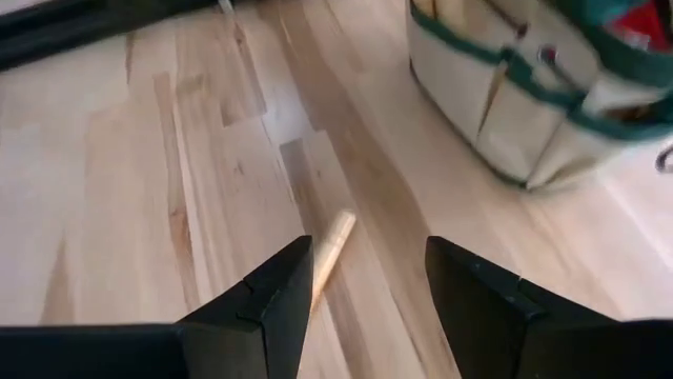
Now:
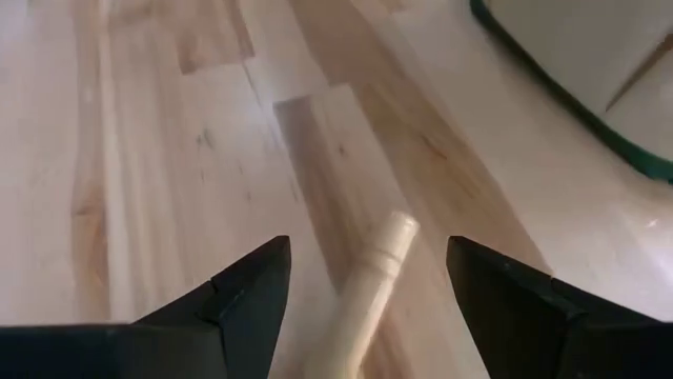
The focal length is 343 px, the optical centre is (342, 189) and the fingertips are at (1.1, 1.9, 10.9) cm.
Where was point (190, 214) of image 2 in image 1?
[233, 214]
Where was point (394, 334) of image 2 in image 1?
[341, 277]
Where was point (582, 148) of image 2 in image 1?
[466, 165]
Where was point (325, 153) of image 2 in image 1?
[309, 175]
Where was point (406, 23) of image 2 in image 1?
[365, 84]
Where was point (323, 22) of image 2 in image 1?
[311, 86]
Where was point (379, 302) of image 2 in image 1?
[332, 259]
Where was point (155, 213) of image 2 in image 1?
[213, 213]
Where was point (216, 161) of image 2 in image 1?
[245, 182]
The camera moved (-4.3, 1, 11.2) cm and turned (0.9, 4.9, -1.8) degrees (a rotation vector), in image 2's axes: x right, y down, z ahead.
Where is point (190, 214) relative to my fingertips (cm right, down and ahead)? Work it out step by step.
In image 1: (233, 214)
Lens distortion: small
Without the rotation = (233, 214) rotated by (-0.9, -4.9, 1.8) degrees = (199, 216)
Disparity in x = 199 − 190 = 9 px, too small to triangulate
Depth ≈ 15.6 cm
Right of the camera = (x − centre x) × depth ÷ focal length = (190 − 342) × 15.6 ÷ 343 = -6.9 cm
Down from the camera = (y − centre y) × depth ÷ focal length = (214 − 189) × 15.6 ÷ 343 = 1.1 cm
Offset = (right, down, depth) − fingertips = (-6.9, 1.1, 15.6) − (1.1, 1.9, 10.9) = (-8.0, -0.8, 4.7) cm
Between the fingers? no
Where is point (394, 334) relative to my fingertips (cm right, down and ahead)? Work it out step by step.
In image 1: (341, 277)
Lens distortion: small
Without the rotation = (341, 277) rotated by (-0.9, -4.9, 1.8) degrees = (309, 283)
Disparity in x = 309 − 394 = -85 px
Pixels from centre = 309 − 342 = -33 px
Depth = (focal length × move right − pixels from centre × move ahead) ÷ disparity = (343 × (-4.3) − (-33) × 11.2) ÷ (-85) = (-1474.9 − (-369.6)) ÷ (-85) = -1105.3 ÷ (-85) = 13.0 cm
Right of the camera = (x − centre x) × depth ÷ focal length = (394 − 342) × 13.0 ÷ 343 = 2.0 cm
Down from the camera = (y − centre y) × depth ÷ focal length = (334 − 189) × 13.0 ÷ 343 = 5.5 cm
Offset = (right, down, depth) − fingertips = (2.0, 5.5, 13.0) − (1.1, 1.9, 10.9) = (0.9, 3.6, 2.1) cm
Between the fingers? no
